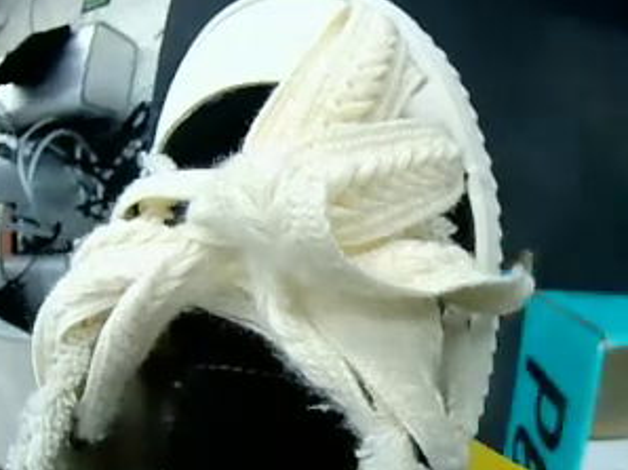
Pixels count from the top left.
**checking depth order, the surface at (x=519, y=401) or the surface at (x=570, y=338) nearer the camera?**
The surface at (x=570, y=338) sits closer.

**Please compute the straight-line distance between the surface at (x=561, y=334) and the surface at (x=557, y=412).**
Around 5.5 cm, point to point.

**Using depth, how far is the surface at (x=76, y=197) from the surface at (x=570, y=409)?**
~123.4 cm

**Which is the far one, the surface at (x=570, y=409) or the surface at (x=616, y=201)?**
The surface at (x=616, y=201), by depth.

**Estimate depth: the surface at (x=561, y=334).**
26.4 cm from the camera.

